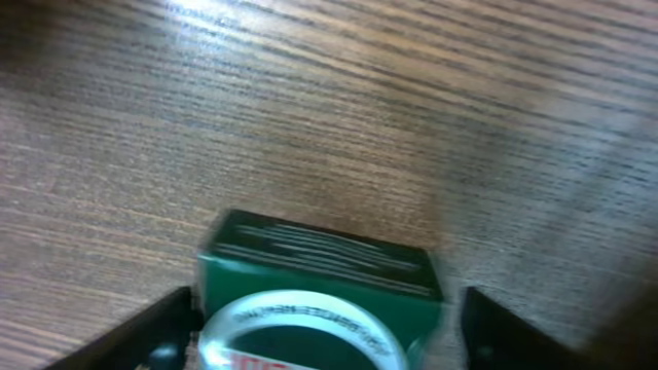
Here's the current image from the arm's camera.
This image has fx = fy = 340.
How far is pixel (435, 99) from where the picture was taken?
around 0.089 m
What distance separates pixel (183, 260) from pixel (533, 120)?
around 0.115 m
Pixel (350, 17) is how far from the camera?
around 0.083 m
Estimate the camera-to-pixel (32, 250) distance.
around 0.115 m
